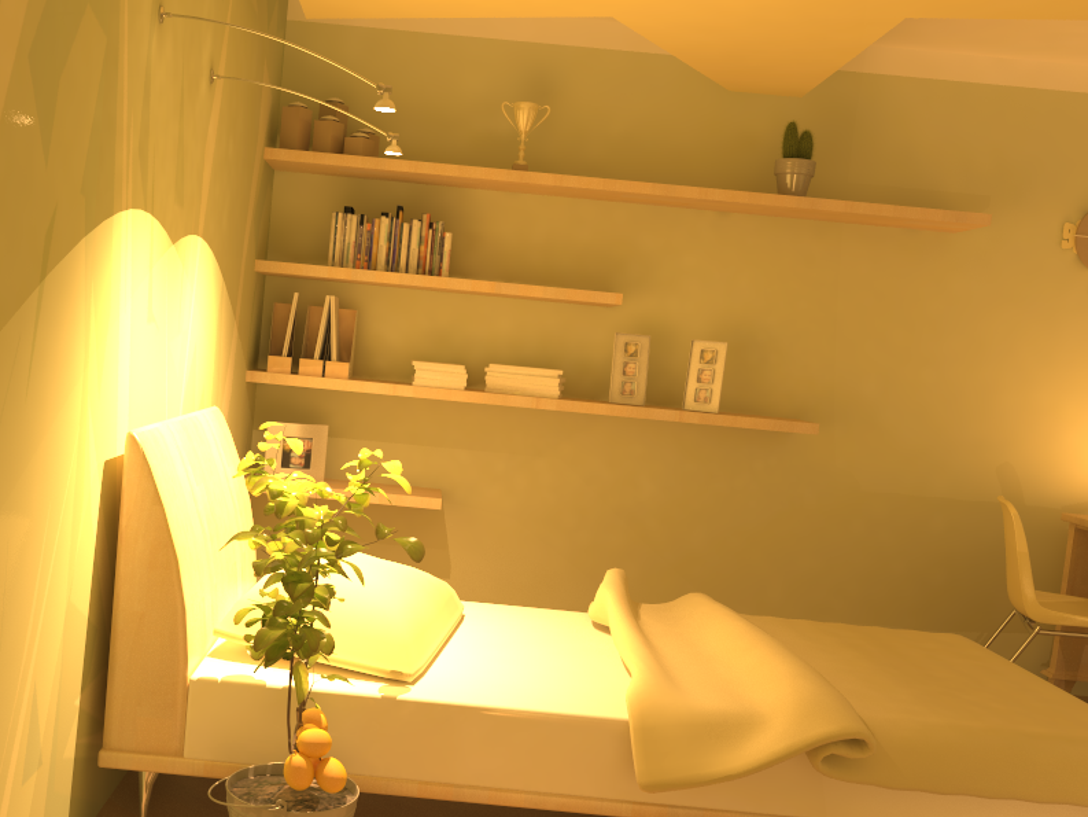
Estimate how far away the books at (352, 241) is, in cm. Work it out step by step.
Edges: (353, 214), (349, 267)
True size ≈ 19.7 cm
Size in pixels = √((353 - 349)² + (267 - 214)²) = 53 px
Focal length ≈ 1220 px
Distance from the camera = focal length · true size / size in pixels = 1220 · 19.7 / 53 = 453.5 cm
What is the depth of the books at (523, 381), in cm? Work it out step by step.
Edges: (485, 379), (561, 385)
True size ≈ 28.3 cm
Size in pixels = √((561 - 485)² + (385 - 379)²) = 76 px
Distance from the camera = focal length · true size / size in pixels = 1220 · 28.3 / 76 = 454.3 cm
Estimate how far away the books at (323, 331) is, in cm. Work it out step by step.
Edges: (334, 296), (322, 359)
True size ≈ 23.9 cm
Size in pixels = √((334 - 322)² + (359 - 296)²) = 64 px
Distance from the camera = focal length · true size / size in pixels = 1220 · 23.9 / 64 = 455.6 cm
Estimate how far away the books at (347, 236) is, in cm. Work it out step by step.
Edges: (350, 206), (344, 267)
True size ≈ 22.7 cm
Size in pixels = √((350 - 344)² + (267 - 206)²) = 61 px
Distance from the camera = focal length · true size / size in pixels = 1220 · 22.7 / 61 = 454.0 cm
